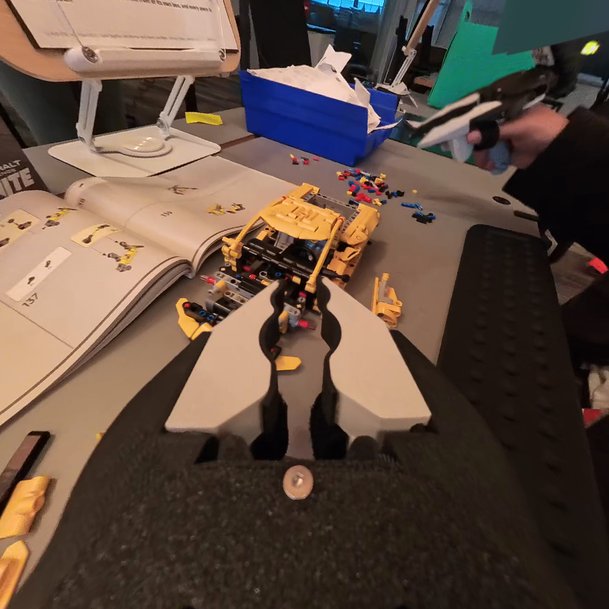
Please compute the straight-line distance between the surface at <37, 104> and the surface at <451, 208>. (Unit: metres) about 1.553 metres
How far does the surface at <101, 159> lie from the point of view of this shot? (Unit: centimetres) about 39.2 centimetres
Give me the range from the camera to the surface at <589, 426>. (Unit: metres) about 0.220 metres
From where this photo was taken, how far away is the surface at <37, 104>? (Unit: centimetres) about 100.6 centimetres
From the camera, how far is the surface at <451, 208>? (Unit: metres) about 0.460 metres
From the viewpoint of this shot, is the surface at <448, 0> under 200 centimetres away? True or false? false
